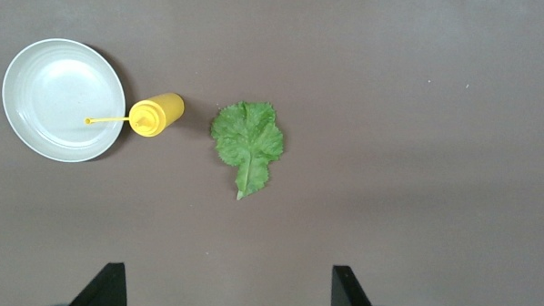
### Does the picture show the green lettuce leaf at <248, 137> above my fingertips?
Yep

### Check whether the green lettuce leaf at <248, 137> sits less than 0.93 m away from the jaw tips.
Yep

